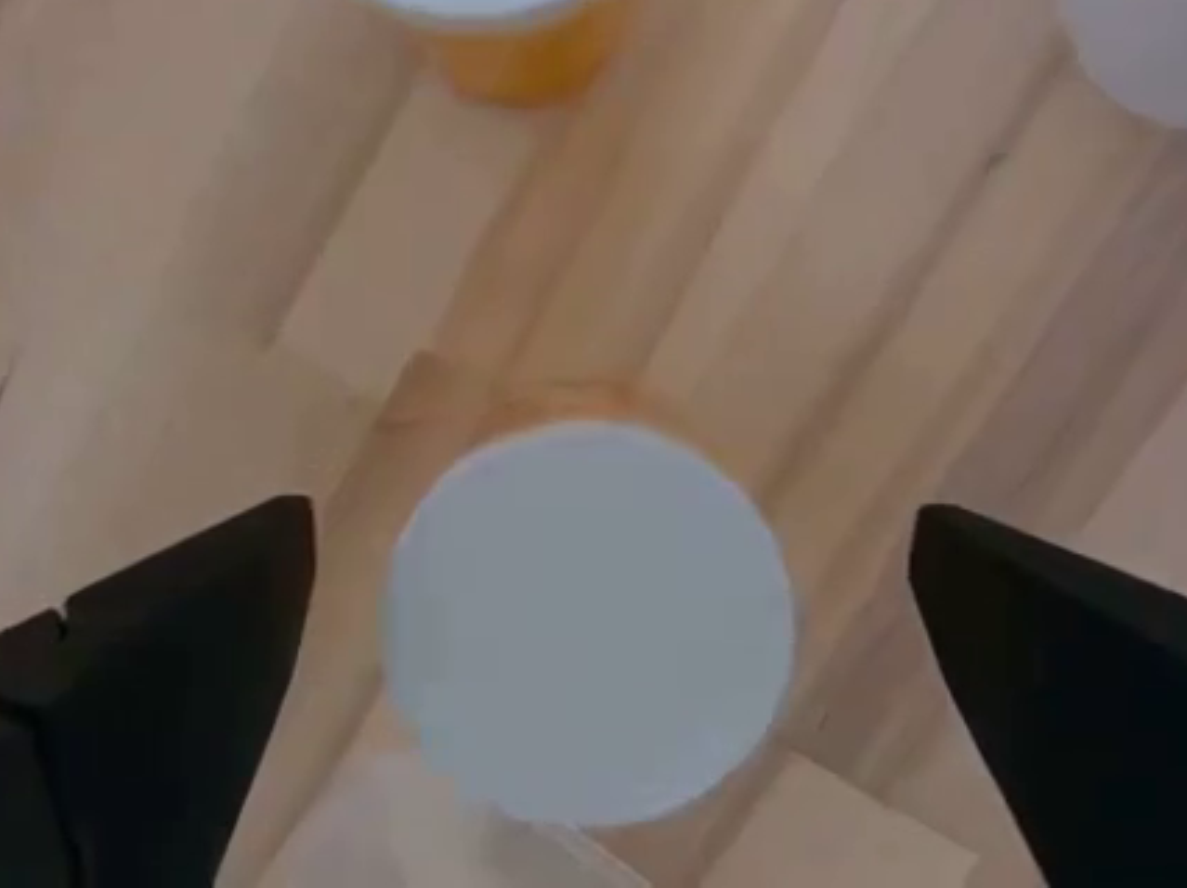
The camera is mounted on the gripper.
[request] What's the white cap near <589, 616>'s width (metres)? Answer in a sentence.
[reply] Width-wise, the white cap near <589, 616> comes in at 0.045 m.
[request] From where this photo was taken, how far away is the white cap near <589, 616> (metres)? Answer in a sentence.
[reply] Seen from the camera, the white cap near <589, 616> lies at a depth of 0.092 m.
